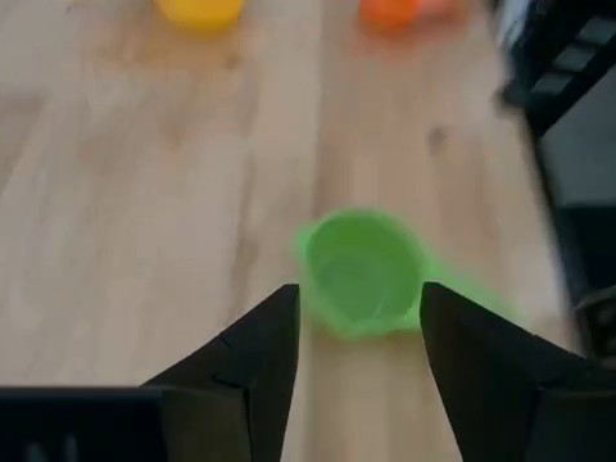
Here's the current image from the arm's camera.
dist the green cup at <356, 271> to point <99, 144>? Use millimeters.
Close to 186 mm.
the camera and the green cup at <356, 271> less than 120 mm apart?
No
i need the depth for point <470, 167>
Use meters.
Looks like 0.330 m.
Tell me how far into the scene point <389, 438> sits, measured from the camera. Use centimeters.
Around 22.2 cm.
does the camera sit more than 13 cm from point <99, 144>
Yes
